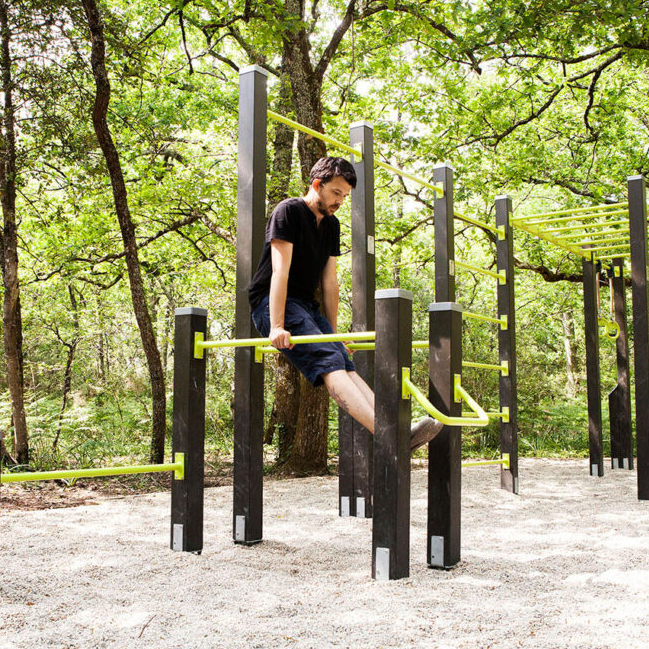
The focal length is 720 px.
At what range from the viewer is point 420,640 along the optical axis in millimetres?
2007

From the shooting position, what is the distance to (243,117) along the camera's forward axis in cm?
343

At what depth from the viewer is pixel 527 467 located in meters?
7.31

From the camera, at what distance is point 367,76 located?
33.7 ft

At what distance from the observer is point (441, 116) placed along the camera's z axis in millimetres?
9165

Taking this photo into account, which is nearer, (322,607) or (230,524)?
(322,607)

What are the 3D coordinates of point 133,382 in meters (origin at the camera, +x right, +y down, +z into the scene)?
(-2.74, 0.83, 10.21)

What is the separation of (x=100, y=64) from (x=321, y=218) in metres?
3.34

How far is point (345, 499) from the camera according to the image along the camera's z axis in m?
4.17

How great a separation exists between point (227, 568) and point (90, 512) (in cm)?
177

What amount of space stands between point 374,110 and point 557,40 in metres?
4.09

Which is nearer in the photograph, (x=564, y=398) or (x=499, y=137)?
(x=499, y=137)

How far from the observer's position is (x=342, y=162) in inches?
124

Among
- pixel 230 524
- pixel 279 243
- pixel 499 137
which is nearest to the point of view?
pixel 279 243

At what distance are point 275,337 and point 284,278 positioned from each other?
265 millimetres

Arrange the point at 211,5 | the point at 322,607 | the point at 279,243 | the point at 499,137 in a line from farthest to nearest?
1. the point at 499,137
2. the point at 211,5
3. the point at 279,243
4. the point at 322,607

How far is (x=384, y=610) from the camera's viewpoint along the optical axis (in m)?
2.29

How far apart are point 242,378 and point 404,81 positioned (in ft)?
24.7

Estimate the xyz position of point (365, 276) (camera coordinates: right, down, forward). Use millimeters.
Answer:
(234, -275, 4127)

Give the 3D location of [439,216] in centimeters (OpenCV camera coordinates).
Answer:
(79, -74, 494)

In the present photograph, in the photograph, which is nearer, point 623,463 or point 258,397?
point 258,397

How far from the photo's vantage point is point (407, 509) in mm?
2718

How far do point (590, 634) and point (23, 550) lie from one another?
2385 mm
